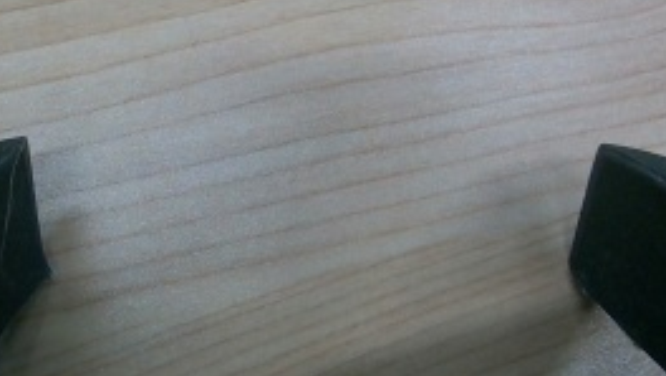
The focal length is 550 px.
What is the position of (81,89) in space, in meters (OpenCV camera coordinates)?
(-0.052, -0.020, 0.106)

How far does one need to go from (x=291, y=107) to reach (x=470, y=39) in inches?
1.68

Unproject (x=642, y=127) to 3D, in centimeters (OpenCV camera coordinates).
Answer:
(6.1, -1.3, 11.9)

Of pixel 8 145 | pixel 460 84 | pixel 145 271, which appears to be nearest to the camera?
pixel 8 145

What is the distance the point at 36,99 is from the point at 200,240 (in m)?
0.05

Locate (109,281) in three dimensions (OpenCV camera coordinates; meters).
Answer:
(-0.040, 0.017, 0.095)

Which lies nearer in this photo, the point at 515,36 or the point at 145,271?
the point at 145,271

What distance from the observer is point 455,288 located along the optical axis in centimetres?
10.3

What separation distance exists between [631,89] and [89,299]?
11.6 centimetres

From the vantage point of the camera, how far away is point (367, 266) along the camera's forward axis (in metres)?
0.10

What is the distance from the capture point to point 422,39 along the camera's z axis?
0.394 ft

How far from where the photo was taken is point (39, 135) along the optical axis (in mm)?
102

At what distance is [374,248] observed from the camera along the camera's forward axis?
0.10 m

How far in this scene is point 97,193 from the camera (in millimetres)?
100

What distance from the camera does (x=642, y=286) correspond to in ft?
0.27

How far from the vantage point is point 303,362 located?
0.10 metres

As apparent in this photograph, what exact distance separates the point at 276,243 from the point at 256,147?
2.0 centimetres

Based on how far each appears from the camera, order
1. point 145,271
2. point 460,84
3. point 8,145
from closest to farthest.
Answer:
point 8,145, point 145,271, point 460,84

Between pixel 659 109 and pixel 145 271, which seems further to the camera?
pixel 659 109

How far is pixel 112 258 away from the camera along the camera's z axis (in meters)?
0.10

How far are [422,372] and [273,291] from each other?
28mm

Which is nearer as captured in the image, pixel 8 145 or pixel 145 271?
pixel 8 145

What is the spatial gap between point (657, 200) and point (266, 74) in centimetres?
7.0
